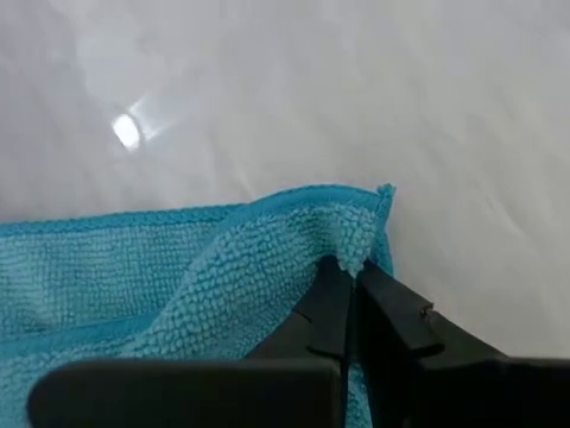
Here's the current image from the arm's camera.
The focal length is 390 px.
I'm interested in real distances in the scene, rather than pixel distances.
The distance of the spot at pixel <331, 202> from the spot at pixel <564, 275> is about 7.5 centimetres.
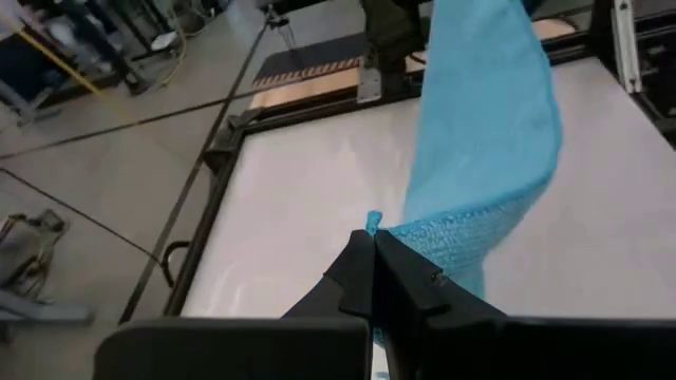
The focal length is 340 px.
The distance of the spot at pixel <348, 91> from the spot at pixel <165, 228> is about 158.7 centimetres.
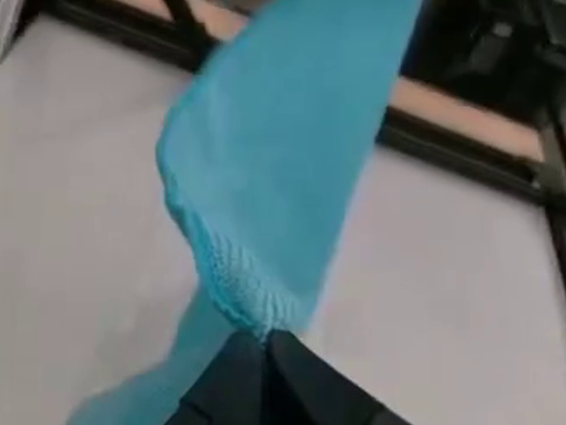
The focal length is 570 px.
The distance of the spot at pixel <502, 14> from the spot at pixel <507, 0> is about 13.6 centimetres.
